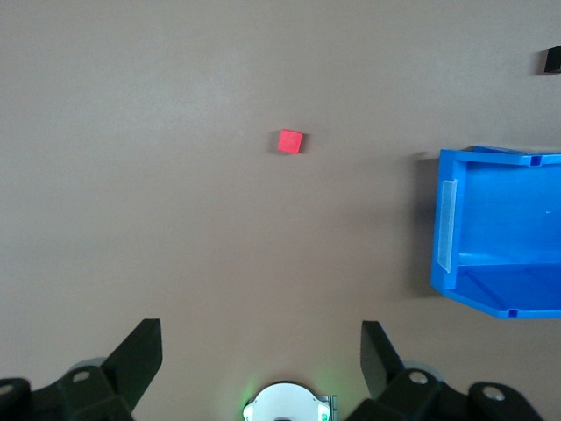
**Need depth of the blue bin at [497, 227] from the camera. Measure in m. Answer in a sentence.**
The distance between the lens and the blue bin at [497, 227] is 0.591 meters.

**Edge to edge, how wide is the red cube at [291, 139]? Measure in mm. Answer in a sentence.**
The breadth of the red cube at [291, 139] is about 34 millimeters.

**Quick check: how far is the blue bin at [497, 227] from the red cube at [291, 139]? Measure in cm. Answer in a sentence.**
A straight line from the blue bin at [497, 227] to the red cube at [291, 139] would be 39.2 centimeters long.

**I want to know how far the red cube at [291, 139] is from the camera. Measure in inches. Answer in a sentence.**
Relative to the camera, the red cube at [291, 139] sits at a depth of 21.7 inches.

